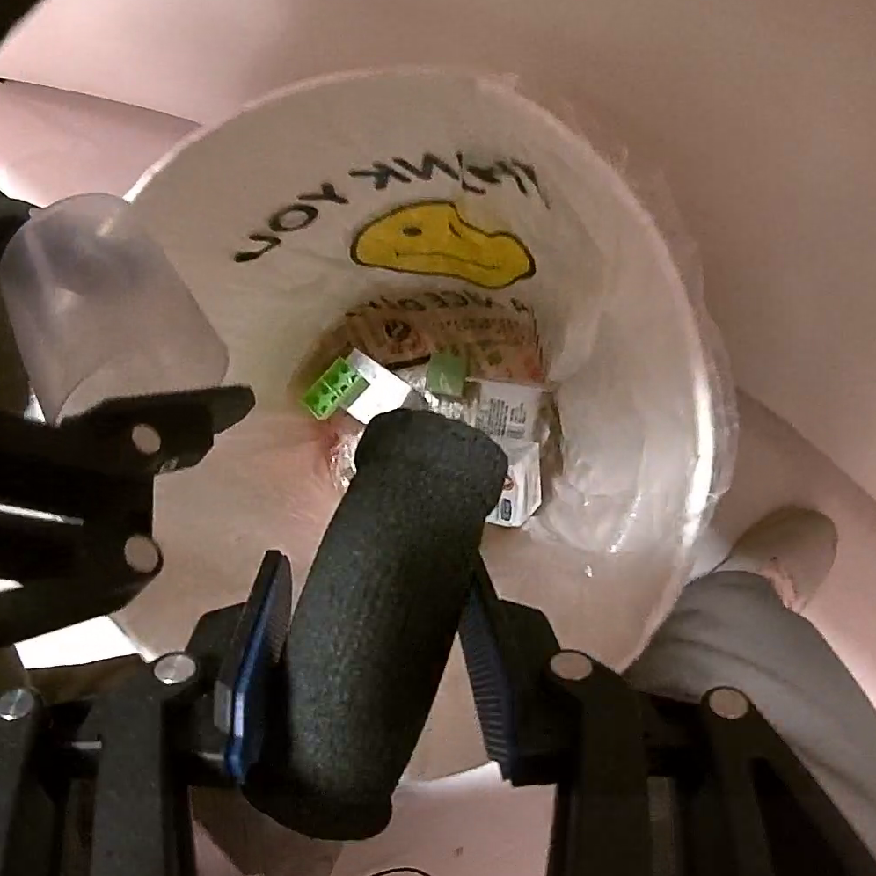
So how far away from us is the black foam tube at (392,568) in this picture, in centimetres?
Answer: 9.2 centimetres.
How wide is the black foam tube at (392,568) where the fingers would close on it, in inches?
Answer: Approximately 1.1 inches.
